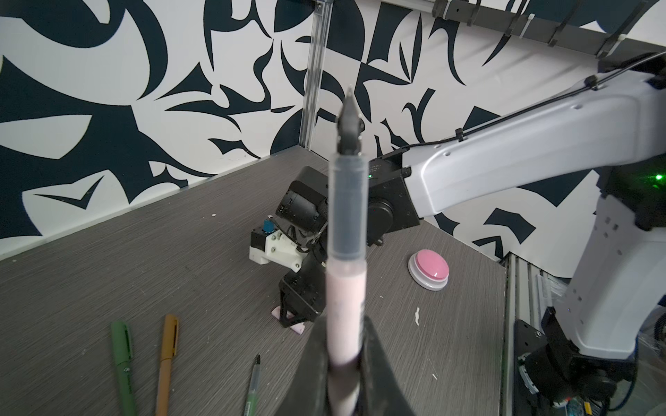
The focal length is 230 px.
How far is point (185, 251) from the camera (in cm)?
42.8
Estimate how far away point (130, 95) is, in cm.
42.0
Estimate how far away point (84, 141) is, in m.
0.40
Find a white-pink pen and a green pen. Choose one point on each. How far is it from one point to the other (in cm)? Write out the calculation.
White-pink pen: pixel (348, 165), depth ≈ 5.6 cm
Green pen: pixel (121, 338), depth ≈ 30.2 cm
Gap across the image ≈ 33.8 cm
Depth gap = 30.2 − 5.6 = 24.6 cm
Straight-line distance = √(gap across the image² + depth gap²) = √(33.8² + 24.6²) = 41.8 cm
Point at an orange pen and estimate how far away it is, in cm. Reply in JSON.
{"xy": [169, 338], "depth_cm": 31.4}
